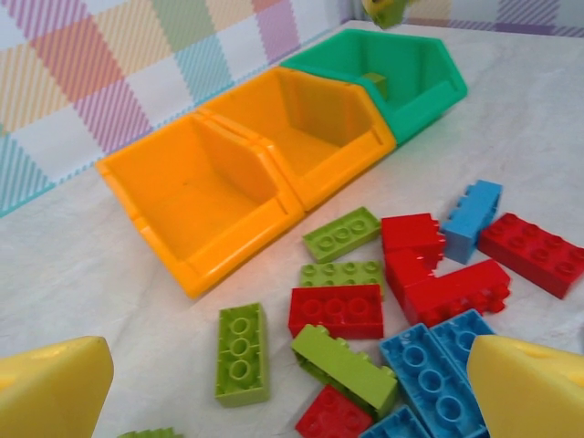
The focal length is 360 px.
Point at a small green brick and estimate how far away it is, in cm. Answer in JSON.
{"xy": [356, 228], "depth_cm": 31.4}
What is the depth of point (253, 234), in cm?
29.6
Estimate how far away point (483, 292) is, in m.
0.223
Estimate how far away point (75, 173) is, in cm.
55.4
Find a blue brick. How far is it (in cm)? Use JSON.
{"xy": [439, 394], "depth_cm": 19.4}
